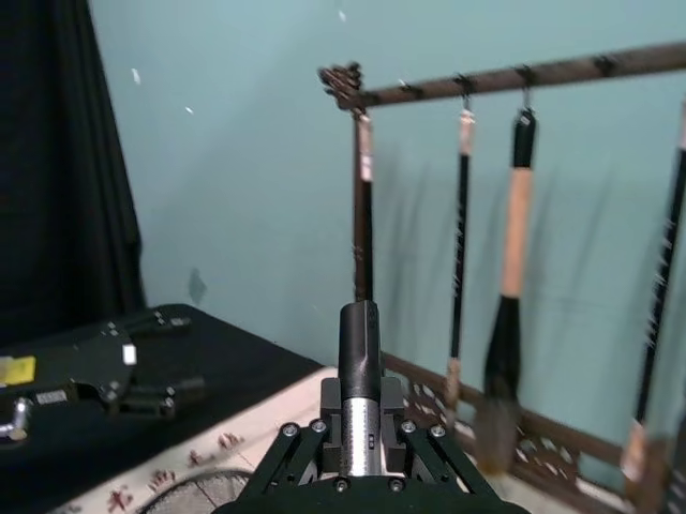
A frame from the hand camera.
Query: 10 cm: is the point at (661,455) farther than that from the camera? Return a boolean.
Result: True
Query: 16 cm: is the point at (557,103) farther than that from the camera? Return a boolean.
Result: True
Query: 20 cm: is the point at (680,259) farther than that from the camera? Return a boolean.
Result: True
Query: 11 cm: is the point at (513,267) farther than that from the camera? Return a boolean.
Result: True
